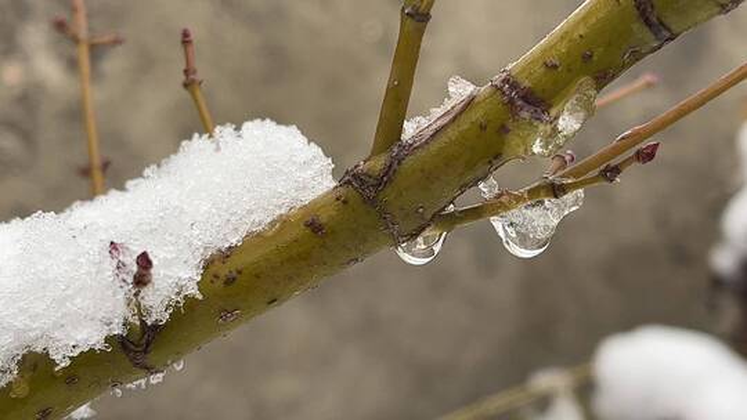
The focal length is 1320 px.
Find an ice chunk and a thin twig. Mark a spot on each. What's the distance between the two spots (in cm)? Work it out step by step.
Ice chunk: pixel (530, 220), depth ≈ 19.0 cm
Thin twig: pixel (538, 192), depth ≈ 17.0 cm
Difference across the image ≈ 0.4 cm
Depth difference = 19.0 - 17.0 = 2.0 cm
Distance = √(difference across the image² + depth difference²) = √(0.4² + 2.0²) = 2.0 cm
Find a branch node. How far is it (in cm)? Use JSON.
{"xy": [520, 98], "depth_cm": 16.9}
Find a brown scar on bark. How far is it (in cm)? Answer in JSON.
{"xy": [393, 165], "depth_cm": 17.6}
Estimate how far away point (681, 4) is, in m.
0.161
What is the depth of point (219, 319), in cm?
18.5
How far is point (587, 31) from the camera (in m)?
0.166
